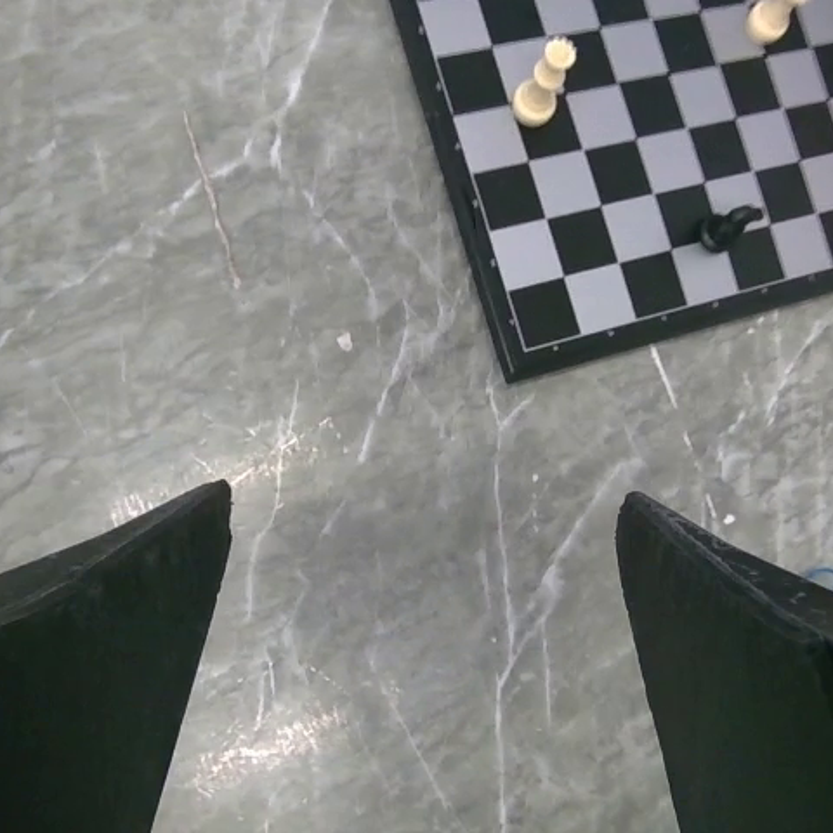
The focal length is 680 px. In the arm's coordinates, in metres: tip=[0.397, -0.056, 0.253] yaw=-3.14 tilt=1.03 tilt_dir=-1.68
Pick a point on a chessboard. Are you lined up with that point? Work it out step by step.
Chessboard: pixel (684, 122)
Going straight down, the gripper lands at: (364, 511)
Gap right in the image ≈ 0.187 m
Gap up in the image ≈ 0.240 m
Image right, in the arm's axes = (cos(yaw), sin(yaw)) = (cos(-3.14), sin(-3.14)) = (-1.000, -0.002)
Image up, in the arm's axes = (-sin(yaw), cos(yaw)) = (0.002, -1.000)
Move = gap right * image right + gap up * image up = 0.187 * (-1.000, -0.002) + 0.240 * (0.002, -1.000) = (-0.187, -0.240) m
Target = tip + move = (0.397, -0.056) + (-0.187, -0.240) = (0.210, -0.296) m
Length of the move = sqrt((-0.187)^2 + (-0.240)^2) = 0.304 m
Lined up (within 0.02 m)? 0.304 >= 0.02, so no
